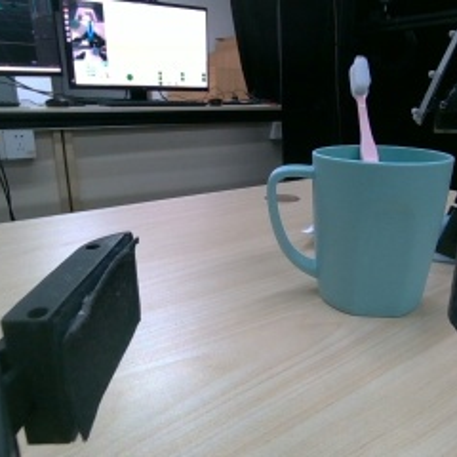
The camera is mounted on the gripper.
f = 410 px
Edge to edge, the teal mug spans 10.4 centimetres.
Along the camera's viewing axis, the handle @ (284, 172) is 27.1 centimetres out.
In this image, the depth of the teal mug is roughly 23.4 centimetres.
